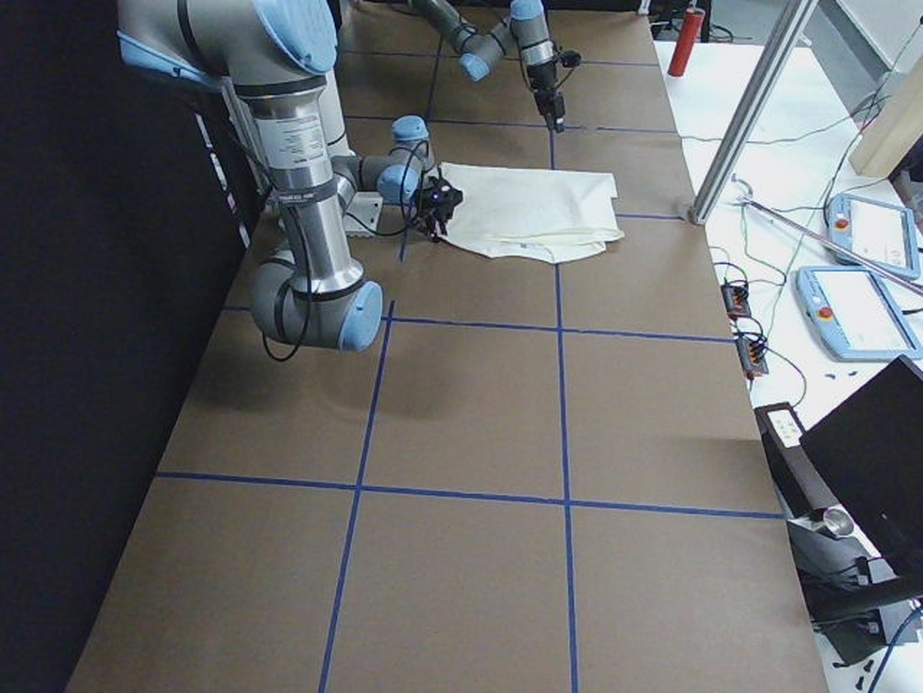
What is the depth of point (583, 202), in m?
1.449
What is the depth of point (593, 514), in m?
0.992
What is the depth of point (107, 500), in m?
0.968
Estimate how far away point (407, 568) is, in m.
0.937
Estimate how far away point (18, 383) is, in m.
0.749
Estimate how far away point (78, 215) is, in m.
0.838
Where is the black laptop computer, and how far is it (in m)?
(867, 452), 0.874 m
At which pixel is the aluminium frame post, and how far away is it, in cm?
(792, 25), 101.7 cm
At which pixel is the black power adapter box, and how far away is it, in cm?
(802, 488), 106.5 cm
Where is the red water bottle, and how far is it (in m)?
(687, 39), 1.946 m
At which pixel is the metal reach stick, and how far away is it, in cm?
(819, 236), 153.2 cm
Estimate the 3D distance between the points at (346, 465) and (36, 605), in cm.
51.0
